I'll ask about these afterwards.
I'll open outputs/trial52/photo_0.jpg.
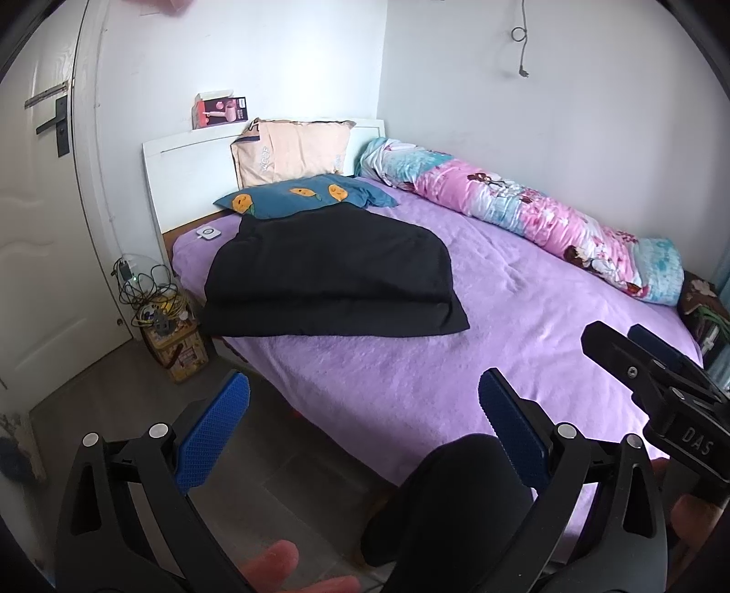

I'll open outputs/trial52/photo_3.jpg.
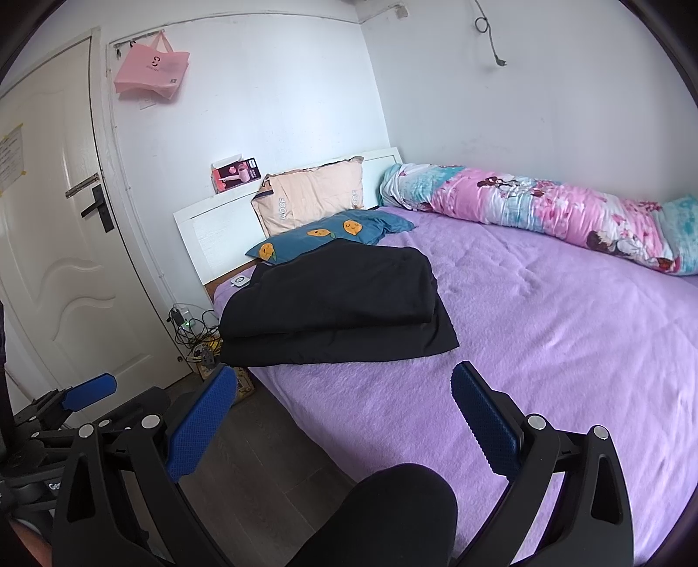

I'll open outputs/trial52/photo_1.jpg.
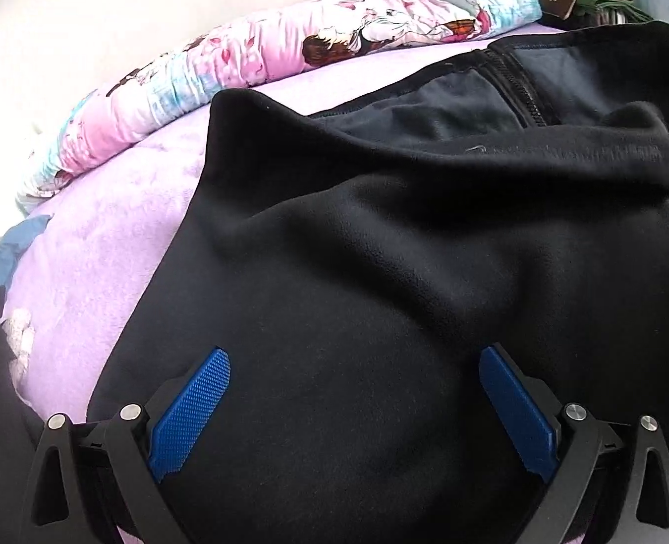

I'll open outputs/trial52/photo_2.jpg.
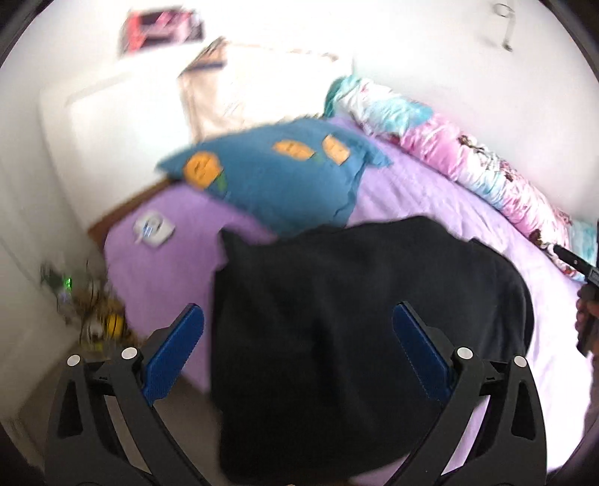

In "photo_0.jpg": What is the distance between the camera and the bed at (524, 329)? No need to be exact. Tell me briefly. 658 mm from the camera.
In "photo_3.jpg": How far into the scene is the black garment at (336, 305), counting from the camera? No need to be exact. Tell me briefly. Roughly 587 mm from the viewpoint.
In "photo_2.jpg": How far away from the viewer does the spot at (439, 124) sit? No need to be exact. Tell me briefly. The depth is 810 mm.
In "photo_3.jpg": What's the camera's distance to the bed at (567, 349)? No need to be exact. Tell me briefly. 449 mm, roughly.
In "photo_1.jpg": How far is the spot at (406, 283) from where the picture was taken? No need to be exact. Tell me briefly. Approximately 136 mm.
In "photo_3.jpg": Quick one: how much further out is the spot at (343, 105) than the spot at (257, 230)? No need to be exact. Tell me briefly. The spot at (343, 105) is 186 mm farther back.
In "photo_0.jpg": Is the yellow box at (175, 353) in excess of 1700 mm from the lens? no
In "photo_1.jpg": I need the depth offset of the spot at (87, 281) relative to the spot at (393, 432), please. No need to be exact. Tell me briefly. Looks like 206 mm.
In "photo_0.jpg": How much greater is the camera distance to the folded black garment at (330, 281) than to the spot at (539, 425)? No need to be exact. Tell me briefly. 485 mm behind.
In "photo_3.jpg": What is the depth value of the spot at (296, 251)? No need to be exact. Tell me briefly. Looks like 1050 mm.
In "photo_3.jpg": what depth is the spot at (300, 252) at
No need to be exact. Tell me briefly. Estimated at 1042 mm.
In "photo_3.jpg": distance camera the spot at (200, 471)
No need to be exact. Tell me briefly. Around 782 mm.
